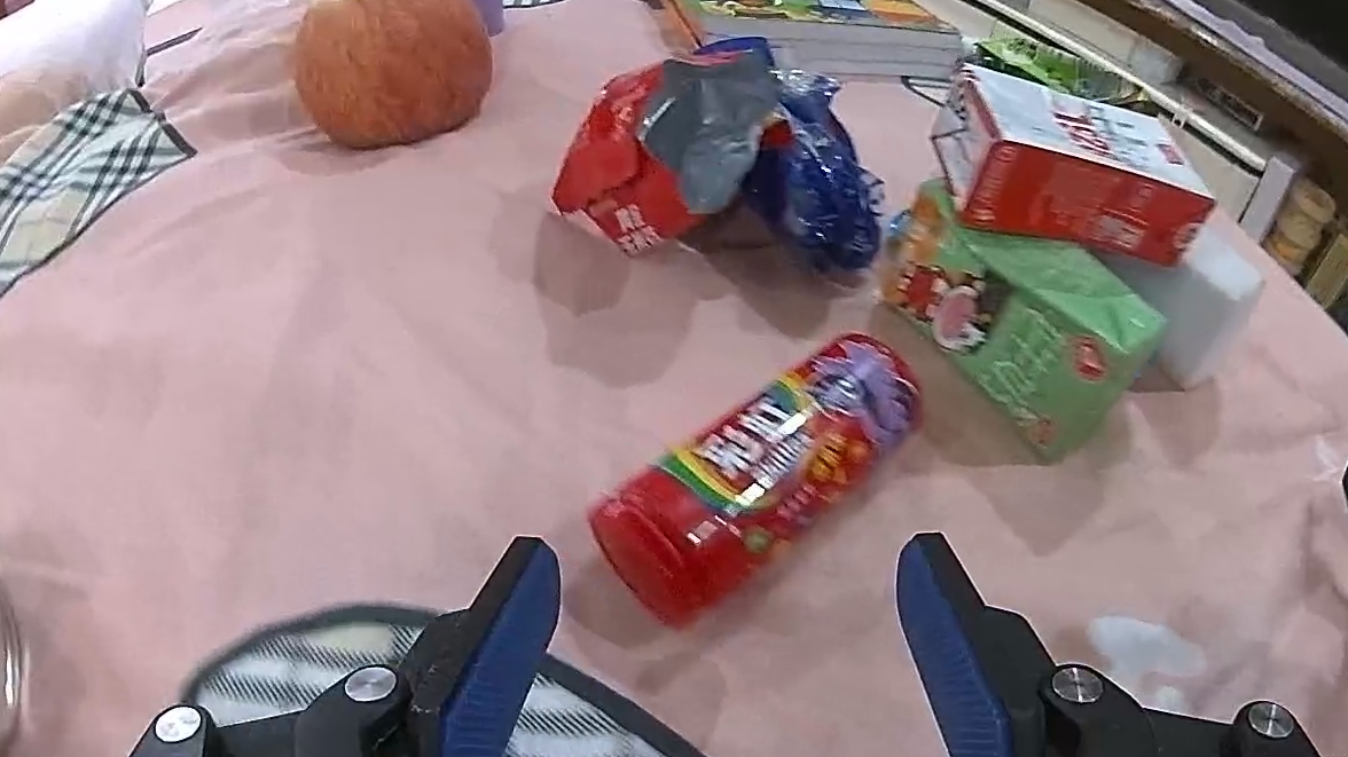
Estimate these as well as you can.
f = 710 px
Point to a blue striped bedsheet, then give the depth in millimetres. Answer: I don't see a blue striped bedsheet.
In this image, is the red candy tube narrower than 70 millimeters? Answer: Yes.
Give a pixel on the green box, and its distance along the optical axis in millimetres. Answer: [1025, 321], 187 millimeters
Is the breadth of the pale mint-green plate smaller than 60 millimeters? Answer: This photo doesn't show any pale mint-green plate.
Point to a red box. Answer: [1081, 165]
